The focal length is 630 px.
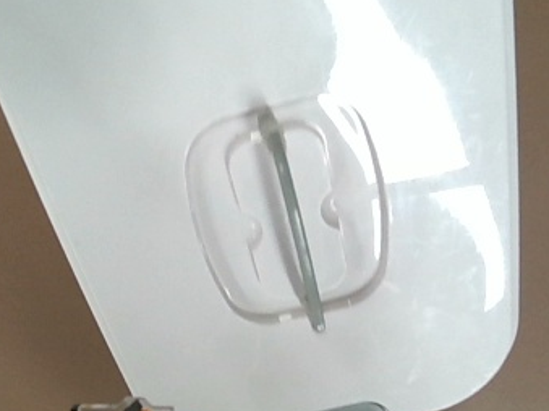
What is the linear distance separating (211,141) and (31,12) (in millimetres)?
96

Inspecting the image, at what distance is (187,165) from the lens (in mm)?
306

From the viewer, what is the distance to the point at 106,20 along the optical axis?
10.73 inches

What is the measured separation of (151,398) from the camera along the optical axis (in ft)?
1.211

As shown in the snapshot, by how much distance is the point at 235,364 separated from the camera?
0.363 m

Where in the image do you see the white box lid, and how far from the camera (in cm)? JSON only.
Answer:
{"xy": [130, 104], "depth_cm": 29.0}

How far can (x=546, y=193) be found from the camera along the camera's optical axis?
51.0 centimetres

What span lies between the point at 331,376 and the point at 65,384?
0.938 feet

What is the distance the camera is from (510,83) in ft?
1.003

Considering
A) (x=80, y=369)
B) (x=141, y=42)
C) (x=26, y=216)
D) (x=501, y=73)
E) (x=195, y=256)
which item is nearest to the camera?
(x=141, y=42)

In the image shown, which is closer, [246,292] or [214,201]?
[214,201]

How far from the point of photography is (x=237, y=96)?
0.294m

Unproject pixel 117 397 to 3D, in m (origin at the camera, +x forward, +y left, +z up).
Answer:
(0.555, 0.144, -0.175)

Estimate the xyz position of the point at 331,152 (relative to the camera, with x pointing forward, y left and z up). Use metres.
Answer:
(0.311, -0.027, 0.025)

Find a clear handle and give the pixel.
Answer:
(293, 216)

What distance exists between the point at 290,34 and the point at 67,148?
4.58 inches

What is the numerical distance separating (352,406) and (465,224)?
13.6 cm

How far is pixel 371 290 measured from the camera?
349 millimetres

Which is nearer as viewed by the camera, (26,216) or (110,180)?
(110,180)
